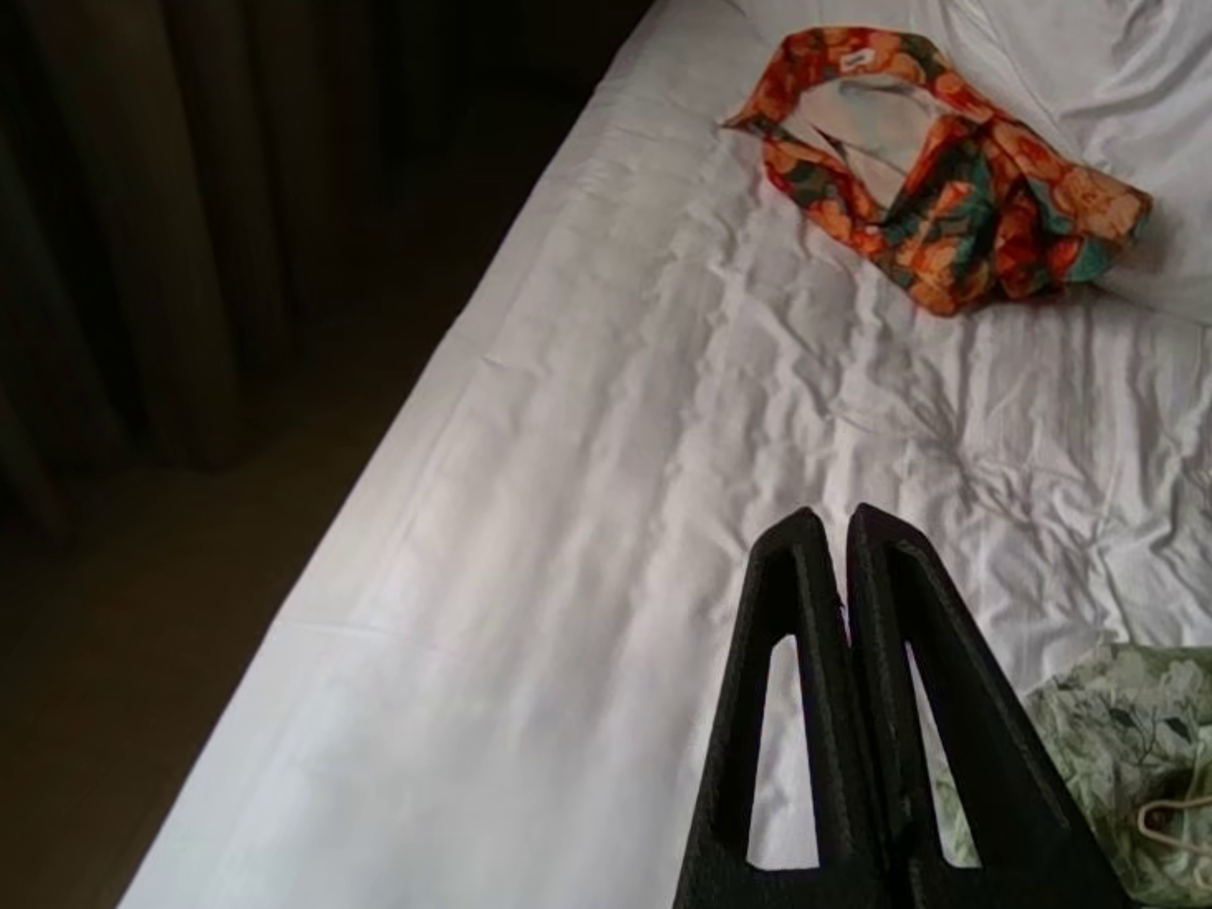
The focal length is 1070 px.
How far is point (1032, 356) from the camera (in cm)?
105.4
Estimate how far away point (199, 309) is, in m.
1.174
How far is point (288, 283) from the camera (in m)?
1.580
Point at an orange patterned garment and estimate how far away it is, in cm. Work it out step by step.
Position in the image: (920, 176)
Endpoints: (871, 262), (986, 100)
Span in pixels = sqrt((986 - 871)^2 + (262 - 100)^2) = 199 px
True span ≈ 19.6 cm
Distance = focal length * true span / span in pixels = 1070 * 19.6 / 199 = 105.4 cm
